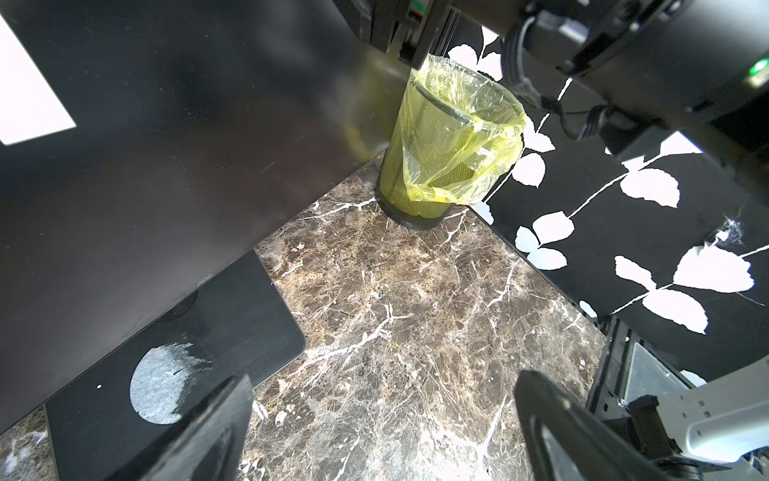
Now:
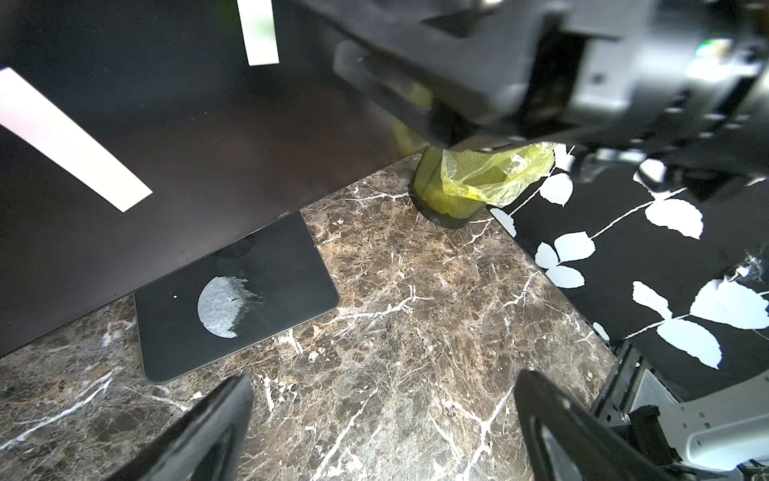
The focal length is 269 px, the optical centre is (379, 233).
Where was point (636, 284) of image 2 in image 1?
[618, 259]
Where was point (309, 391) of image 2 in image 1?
[279, 462]
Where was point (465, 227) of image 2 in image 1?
[439, 225]
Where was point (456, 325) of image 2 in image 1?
[440, 340]
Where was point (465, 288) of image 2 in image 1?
[446, 294]
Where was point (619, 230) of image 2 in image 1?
[596, 206]
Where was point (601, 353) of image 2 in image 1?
[591, 336]
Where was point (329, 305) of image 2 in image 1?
[295, 350]
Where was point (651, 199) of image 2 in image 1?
[625, 171]
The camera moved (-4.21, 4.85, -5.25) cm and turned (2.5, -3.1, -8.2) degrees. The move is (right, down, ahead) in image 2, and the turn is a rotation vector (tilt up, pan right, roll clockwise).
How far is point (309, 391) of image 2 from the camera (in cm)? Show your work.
Match in image 1: (279, 462)
Lens distortion: small, but non-square pixels can throw off triangulation
Estimated depth ≈ 36.5 cm
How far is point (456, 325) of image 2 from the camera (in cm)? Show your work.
Match in image 1: (440, 340)
Lens distortion: small
Corrected for the turn = (440, 340) rotated by (-2.5, 3.1, 8.2) degrees = (439, 364)
Shift in y = 364 - 325 = 39 px
Pixels from centre = 364 - 233 = 131 px
Depth = (focal length · move down - pixels from centre · move ahead) / shift = (269 · 4.85 - 131 · (-5.25)) / 39 = (1304.65 - (-687.75)) / 39 = 1992.4 / 39 = 51.1 cm
